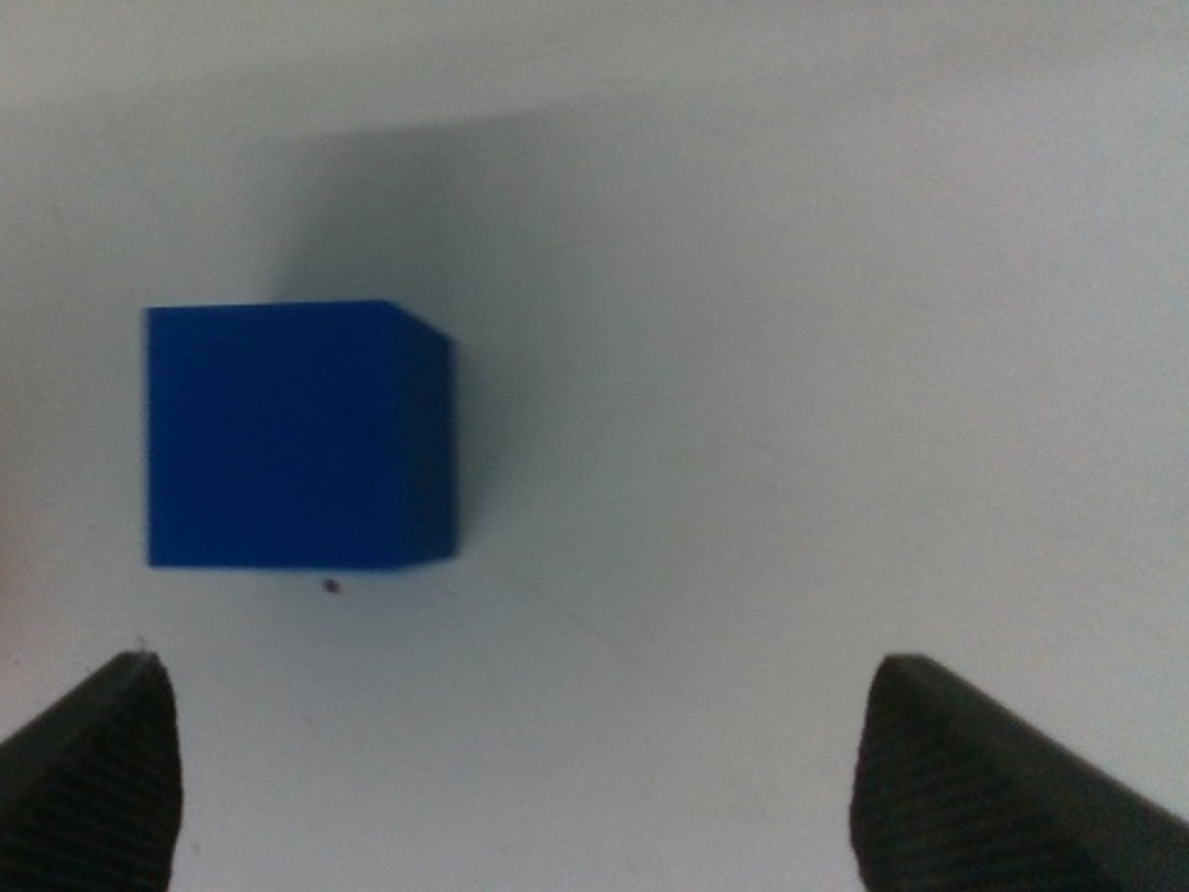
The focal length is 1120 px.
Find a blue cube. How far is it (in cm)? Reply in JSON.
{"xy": [300, 434], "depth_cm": 20.5}
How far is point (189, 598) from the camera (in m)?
0.260
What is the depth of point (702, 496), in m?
0.240
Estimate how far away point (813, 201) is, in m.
0.240
